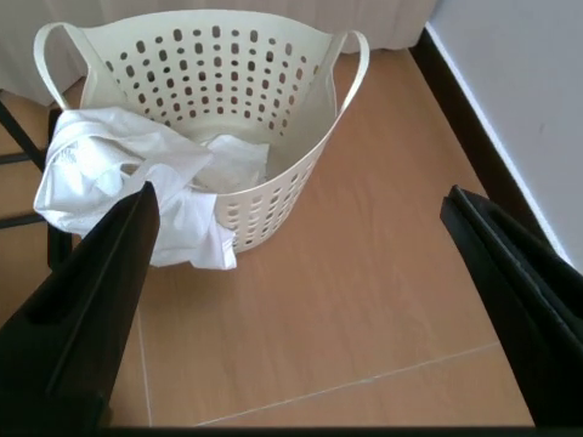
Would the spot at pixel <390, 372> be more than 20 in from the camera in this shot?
Yep
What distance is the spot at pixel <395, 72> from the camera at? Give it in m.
The distance from the camera to the spot at pixel <395, 72> is 1.093 m.
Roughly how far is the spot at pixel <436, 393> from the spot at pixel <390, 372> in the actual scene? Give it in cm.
From the spot at pixel <436, 393> to the spot at pixel <390, 372> it is 9.1 cm.
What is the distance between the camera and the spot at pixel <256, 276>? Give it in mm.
The spot at pixel <256, 276> sits 789 mm from the camera.
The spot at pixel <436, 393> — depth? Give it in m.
The camera sees the spot at pixel <436, 393> at a depth of 0.731 m.
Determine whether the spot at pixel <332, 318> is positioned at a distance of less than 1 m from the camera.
Yep
